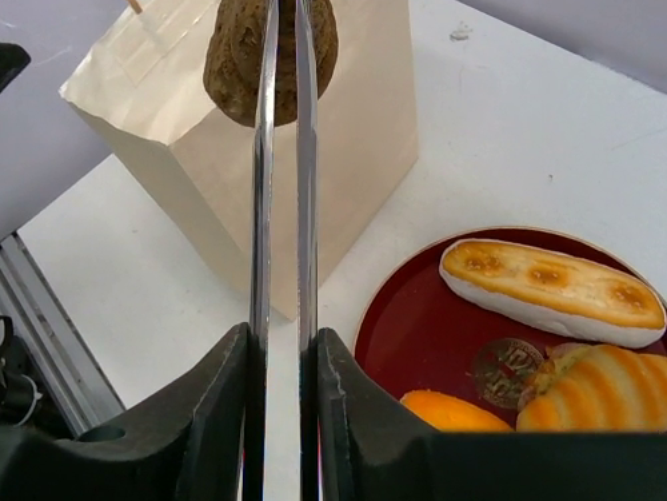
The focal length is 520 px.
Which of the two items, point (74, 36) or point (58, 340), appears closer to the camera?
point (58, 340)

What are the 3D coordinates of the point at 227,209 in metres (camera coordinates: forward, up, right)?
(0.393, 0.031, -0.080)

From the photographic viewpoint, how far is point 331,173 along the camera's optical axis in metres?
0.482

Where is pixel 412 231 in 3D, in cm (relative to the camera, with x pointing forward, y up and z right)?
(60.9, 2.1, 9.1)

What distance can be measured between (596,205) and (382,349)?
0.280 meters

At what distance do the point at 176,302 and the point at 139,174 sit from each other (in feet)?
0.789

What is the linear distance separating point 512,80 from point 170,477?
2.346 feet

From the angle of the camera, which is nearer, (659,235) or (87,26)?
(659,235)

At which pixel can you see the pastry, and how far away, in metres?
(230, 44), 0.212 metres

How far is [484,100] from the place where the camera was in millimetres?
680

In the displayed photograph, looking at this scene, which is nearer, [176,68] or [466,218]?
[176,68]

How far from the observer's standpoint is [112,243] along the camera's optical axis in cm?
69.9

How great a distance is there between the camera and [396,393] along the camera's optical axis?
0.516 m

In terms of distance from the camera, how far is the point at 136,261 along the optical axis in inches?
26.59

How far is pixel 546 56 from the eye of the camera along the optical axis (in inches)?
27.34

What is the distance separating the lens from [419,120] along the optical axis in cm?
68.8

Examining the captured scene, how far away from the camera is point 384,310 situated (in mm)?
561

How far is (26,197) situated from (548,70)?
2.495ft

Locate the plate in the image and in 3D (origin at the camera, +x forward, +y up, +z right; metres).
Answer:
(414, 326), at (0.550, -0.080, 0.084)

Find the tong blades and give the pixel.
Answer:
(264, 218)

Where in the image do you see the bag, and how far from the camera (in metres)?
(354, 151), 0.501 metres
